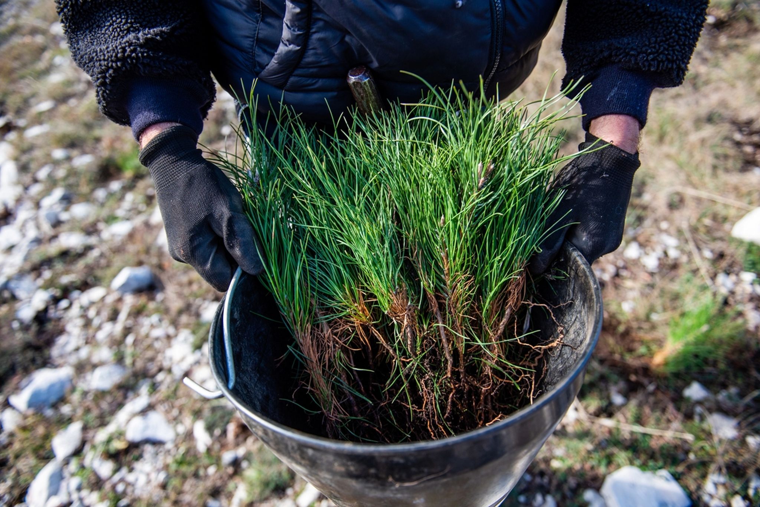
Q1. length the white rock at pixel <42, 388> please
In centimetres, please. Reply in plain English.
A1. About 10.7cm, I think.

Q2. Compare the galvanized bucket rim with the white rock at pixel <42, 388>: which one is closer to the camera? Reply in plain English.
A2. The galvanized bucket rim is closer to the camera.

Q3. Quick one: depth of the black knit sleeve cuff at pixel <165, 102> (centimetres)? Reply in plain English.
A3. About 64.2cm from the camera.

